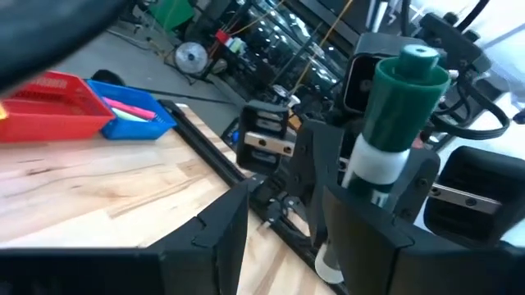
### The green cap seen at 414,74 is to the right of the end effector, true? Write 1 for yes and 0 for no.
1

